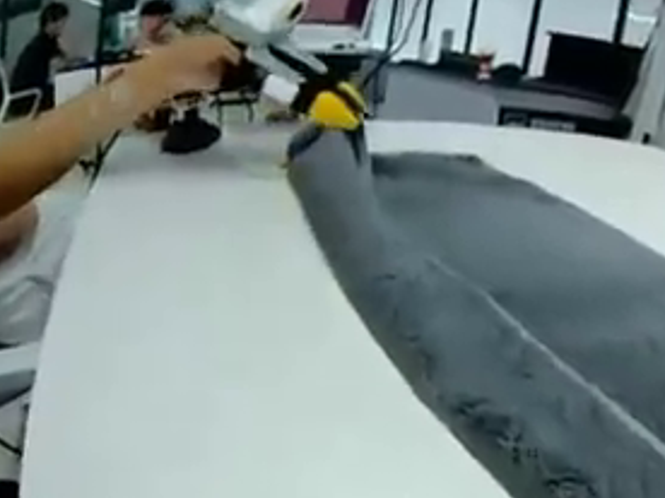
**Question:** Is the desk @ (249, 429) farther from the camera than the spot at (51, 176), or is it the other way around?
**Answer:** spot at (51, 176)

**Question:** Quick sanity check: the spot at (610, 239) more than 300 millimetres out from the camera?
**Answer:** yes

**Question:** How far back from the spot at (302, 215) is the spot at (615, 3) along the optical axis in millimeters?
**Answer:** 2899

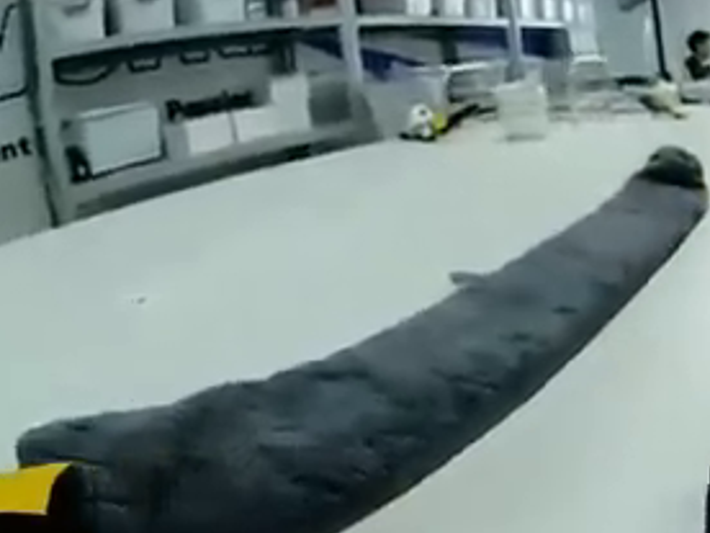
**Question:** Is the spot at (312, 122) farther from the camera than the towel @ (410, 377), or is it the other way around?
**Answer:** spot at (312, 122)

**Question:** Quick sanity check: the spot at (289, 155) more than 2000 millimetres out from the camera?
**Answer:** yes

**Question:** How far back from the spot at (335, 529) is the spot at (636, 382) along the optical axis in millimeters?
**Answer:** 61

